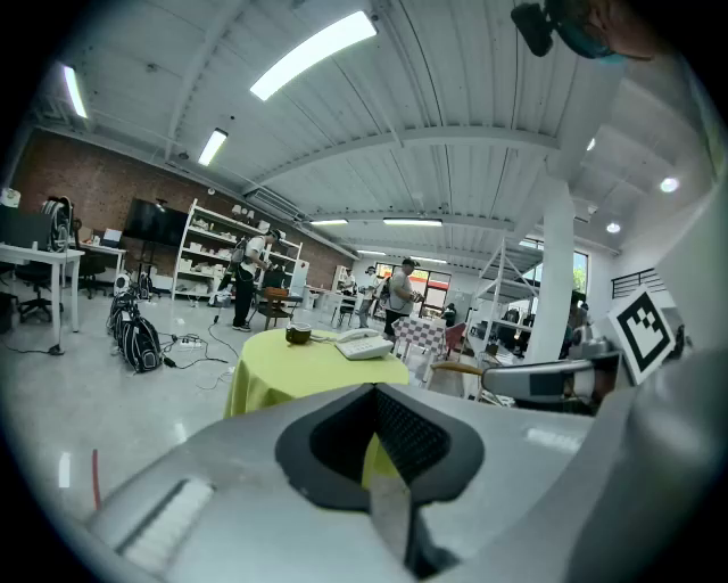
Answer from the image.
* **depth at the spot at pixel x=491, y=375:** 0.56 m
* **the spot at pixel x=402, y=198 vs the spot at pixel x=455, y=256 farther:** the spot at pixel x=455, y=256
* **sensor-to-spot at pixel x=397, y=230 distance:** 4.09 m
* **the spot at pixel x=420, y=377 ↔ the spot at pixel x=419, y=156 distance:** 2.86 m
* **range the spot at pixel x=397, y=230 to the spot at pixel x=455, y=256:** 1.70 m
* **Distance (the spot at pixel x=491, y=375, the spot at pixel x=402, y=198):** 3.05 m
